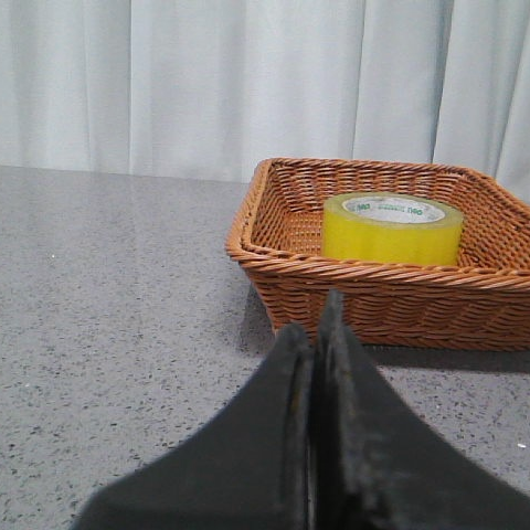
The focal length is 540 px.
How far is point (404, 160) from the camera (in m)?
0.781
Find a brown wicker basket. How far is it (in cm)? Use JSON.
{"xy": [525, 276], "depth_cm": 30.6}
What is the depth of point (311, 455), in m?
0.097
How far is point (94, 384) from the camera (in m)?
0.291
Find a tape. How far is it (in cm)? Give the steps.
Location: (382, 226)
Edges: (324, 223), (460, 231)
Span in pixels = √((460 − 324)² + (231 − 223)²) = 136 px
Actual span ≈ 10.4 cm
Distance = focal length × actual span / span in pixels = 540 × 10.4 / 136 = 41.3 cm
